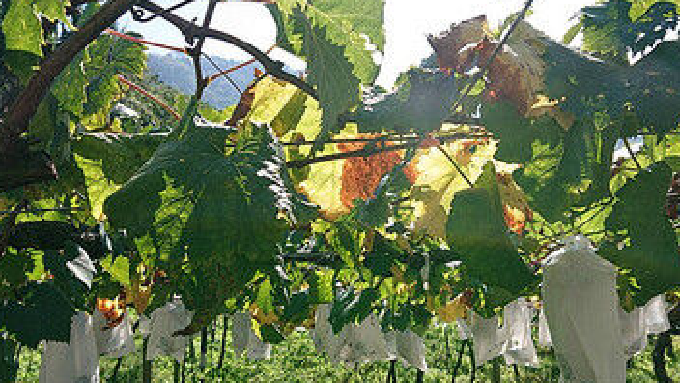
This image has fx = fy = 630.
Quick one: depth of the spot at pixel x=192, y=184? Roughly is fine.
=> About 0.58 m.
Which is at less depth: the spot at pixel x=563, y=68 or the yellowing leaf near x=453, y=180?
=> The spot at pixel x=563, y=68.
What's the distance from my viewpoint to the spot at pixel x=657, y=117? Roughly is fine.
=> About 0.59 m.
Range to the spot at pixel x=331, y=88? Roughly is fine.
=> About 0.60 m.
